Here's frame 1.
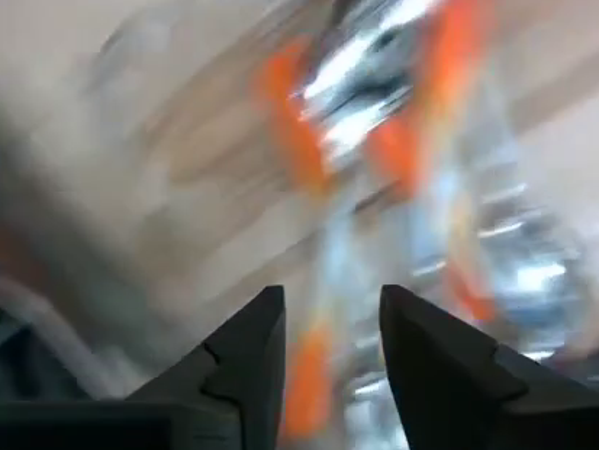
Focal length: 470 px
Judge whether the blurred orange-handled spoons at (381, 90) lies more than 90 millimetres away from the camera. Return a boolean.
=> true
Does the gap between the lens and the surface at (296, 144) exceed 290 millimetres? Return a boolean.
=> false
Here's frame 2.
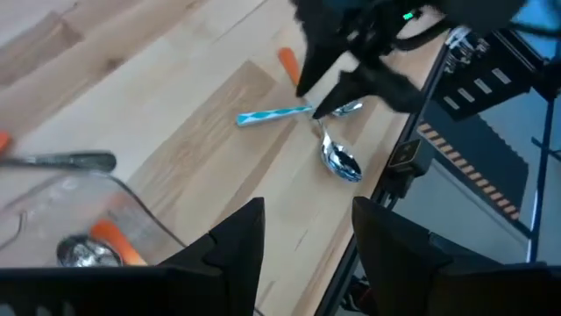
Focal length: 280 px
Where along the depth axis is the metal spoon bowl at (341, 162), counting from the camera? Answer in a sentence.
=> Its depth is about 356 millimetres.
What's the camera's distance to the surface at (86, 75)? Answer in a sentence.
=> The camera is 285 millimetres from the surface at (86, 75).
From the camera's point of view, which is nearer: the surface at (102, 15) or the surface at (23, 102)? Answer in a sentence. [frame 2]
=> The surface at (23, 102) is closer.
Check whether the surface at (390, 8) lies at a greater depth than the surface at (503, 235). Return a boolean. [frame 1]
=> false
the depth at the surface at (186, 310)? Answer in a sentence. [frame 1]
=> The depth is 195 millimetres.
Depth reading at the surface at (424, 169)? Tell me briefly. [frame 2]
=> Roughly 346 millimetres from the viewpoint.
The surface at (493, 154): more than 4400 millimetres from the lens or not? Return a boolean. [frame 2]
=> false
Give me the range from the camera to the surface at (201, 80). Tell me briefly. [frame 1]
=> Somewhere near 161 millimetres.
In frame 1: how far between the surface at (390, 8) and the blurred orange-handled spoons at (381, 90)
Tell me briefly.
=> Estimated: 28 millimetres.
